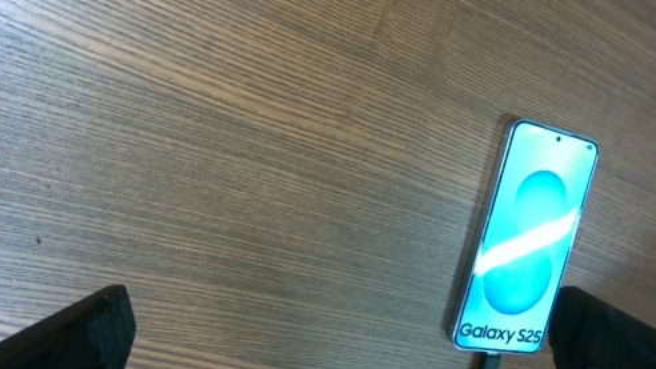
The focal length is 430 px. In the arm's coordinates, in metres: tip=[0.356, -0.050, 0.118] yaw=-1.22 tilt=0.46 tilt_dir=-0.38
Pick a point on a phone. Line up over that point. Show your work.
Phone: pixel (550, 156)
Spot straight below the gripper: (262, 191)
Offset right in the image ≈ 0.174 m
Offset up in the image ≈ 0.015 m
Image right, in the arm's axes = (cos(yaw), sin(yaw)) = (cos(-1.22), sin(-1.22)) = (0.344, -0.939)
Image up, in the arm's axes = (-sin(yaw), cos(yaw)) = (0.939, 0.344)
Move = offset right × image right + offset up × image up = 0.174 × (0.344, -0.939) + 0.015 × (0.939, 0.344) = (0.074, -0.158) m
Goal = tip + move = (0.356, -0.050) + (0.074, -0.158) = (0.430, -0.208) m
Distance to move = √(0.074² + (-0.158)²) = 0.174 m
Already lined up (within 0.02 m)? 0.174 ≥ 0.02, so no
